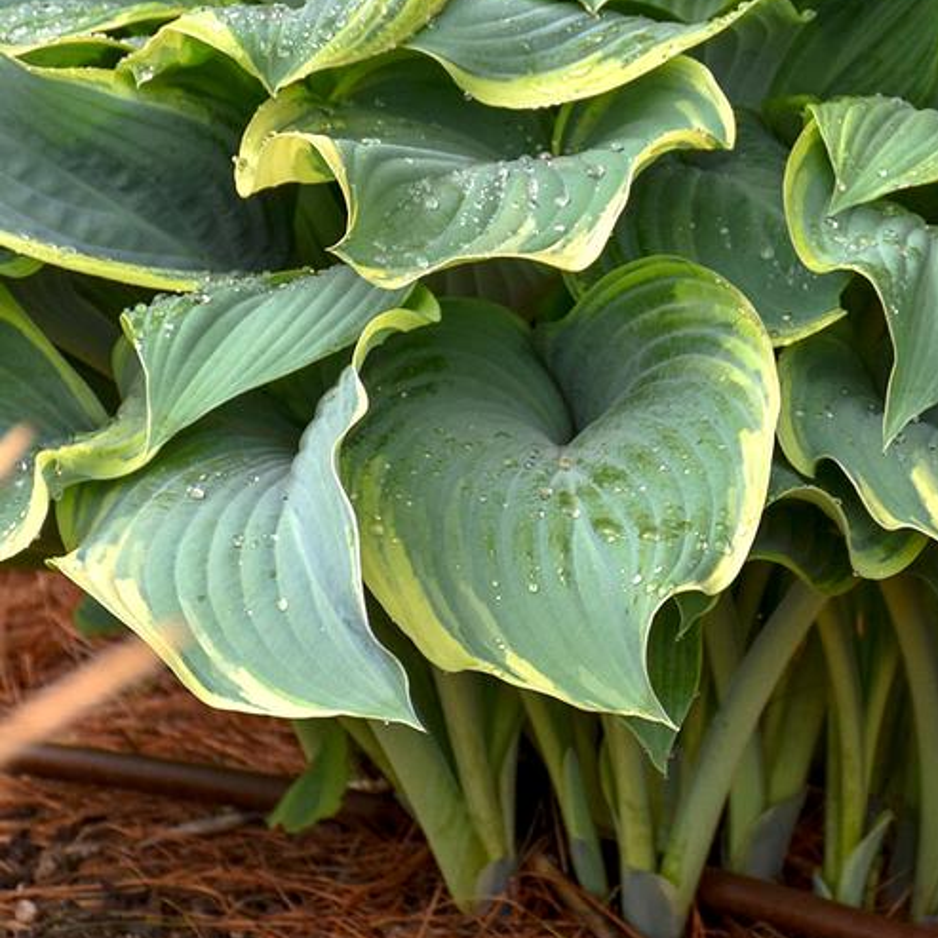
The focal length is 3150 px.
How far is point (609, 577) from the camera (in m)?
1.27
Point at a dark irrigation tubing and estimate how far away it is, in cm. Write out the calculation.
Pixel: (175, 779)
Edge pixels: (12, 760), (396, 809)
Span in the image = sqrt((396 - 12)^2 + (809 - 760)^2) = 387 px
Actual span: about 19.8 cm
Distance = focal length * actual span / span in the image = 3150 * 19.8 / 387 = 161.2 cm
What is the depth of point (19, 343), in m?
1.39
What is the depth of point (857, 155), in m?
1.37
